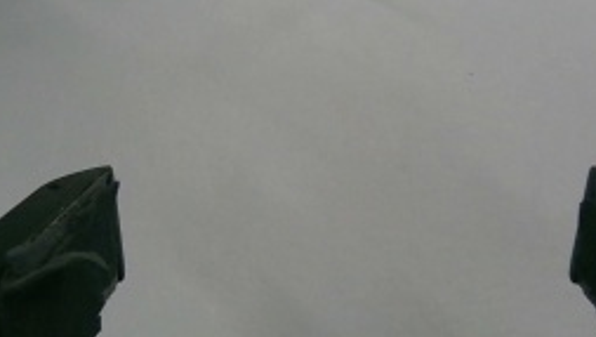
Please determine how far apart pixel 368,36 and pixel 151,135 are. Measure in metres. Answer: 0.116
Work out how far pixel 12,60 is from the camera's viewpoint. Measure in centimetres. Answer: 25.5
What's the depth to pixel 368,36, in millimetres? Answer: 255
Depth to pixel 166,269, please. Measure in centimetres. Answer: 19.1
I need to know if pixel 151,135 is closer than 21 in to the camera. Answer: Yes
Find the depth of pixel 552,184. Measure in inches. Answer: 8.1
